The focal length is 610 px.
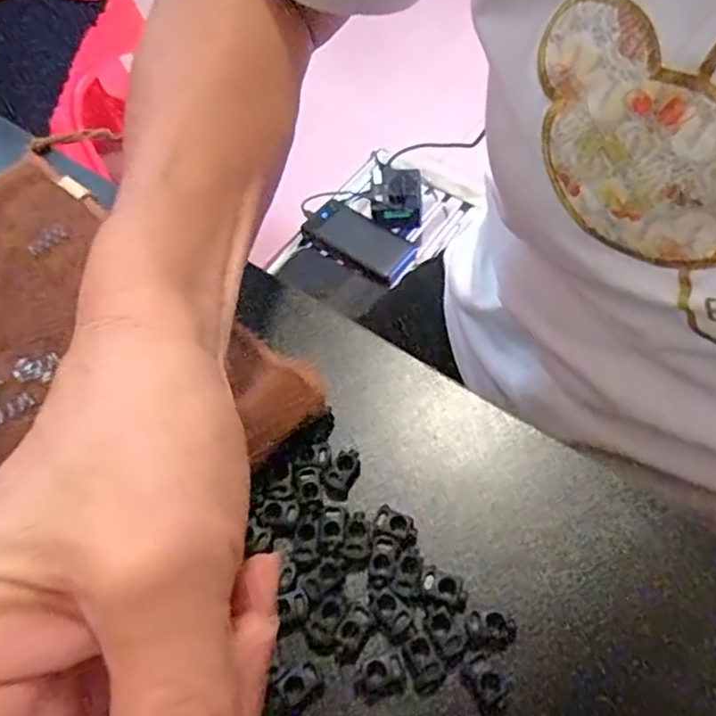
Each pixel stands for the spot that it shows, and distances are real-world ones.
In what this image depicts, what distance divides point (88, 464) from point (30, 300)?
0.639ft

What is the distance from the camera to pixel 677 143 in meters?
0.175

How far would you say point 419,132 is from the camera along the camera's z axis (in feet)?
3.218

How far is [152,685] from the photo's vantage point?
12.2 centimetres

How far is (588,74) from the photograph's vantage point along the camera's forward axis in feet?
0.599

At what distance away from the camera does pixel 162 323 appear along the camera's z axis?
16.1cm

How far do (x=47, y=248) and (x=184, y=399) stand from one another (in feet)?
0.661

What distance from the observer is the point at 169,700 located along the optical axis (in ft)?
0.403

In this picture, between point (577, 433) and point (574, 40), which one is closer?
point (574, 40)

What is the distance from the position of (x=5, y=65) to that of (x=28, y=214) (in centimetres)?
78.1

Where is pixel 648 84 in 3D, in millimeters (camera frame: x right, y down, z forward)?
(87, -82, 170)

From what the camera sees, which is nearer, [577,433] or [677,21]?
[677,21]

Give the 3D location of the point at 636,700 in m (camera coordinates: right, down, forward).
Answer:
(0.097, 0.116, 0.227)

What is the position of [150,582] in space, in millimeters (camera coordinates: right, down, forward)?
(-38, 40, 121)

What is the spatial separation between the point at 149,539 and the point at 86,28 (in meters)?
1.021

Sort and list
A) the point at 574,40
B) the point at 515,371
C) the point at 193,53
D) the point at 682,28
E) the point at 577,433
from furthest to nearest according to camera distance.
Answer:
the point at 515,371, the point at 577,433, the point at 193,53, the point at 574,40, the point at 682,28

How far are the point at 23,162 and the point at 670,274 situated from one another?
1.080ft

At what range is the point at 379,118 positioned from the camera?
3.102ft

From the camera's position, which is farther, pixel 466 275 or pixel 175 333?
pixel 466 275

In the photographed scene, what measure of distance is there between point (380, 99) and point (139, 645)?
0.930 metres

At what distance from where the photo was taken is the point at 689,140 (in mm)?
173

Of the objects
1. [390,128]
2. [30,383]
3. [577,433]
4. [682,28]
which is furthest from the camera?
[390,128]

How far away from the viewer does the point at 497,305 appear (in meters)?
0.364
